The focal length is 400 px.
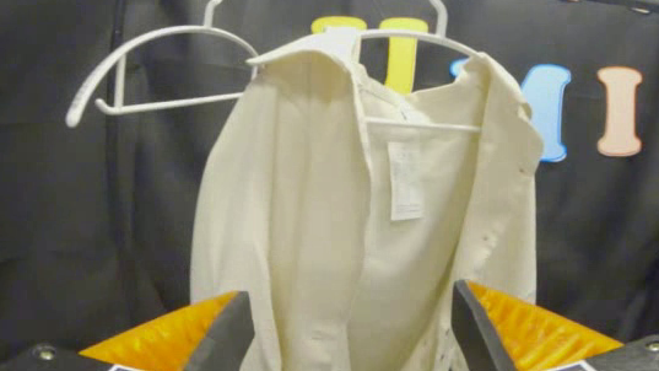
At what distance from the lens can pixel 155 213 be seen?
47.70 inches

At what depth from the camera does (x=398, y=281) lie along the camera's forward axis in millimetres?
489

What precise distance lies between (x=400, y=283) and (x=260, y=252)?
0.785 ft

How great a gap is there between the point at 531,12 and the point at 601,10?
0.242 meters

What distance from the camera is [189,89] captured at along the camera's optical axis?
1117 millimetres

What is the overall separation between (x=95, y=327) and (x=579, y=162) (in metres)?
1.521

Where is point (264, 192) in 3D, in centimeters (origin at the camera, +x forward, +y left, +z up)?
(32.2, 5.3, -0.8)

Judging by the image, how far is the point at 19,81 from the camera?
2.250ft

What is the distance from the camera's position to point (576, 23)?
862mm

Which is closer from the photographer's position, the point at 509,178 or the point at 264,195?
the point at 264,195

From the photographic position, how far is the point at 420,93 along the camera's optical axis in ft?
1.466

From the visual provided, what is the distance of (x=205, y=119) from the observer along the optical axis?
1094 millimetres

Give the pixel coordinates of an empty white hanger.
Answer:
[142,75]

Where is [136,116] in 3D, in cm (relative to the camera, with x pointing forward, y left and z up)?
(114.7, 62.9, 22.4)

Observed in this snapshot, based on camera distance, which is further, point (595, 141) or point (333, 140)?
point (595, 141)

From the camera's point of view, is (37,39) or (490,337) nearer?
(490,337)

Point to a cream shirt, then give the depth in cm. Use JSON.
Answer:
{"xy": [351, 229], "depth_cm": 33.0}

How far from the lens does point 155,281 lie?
4.250 ft

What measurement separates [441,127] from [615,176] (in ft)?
2.706
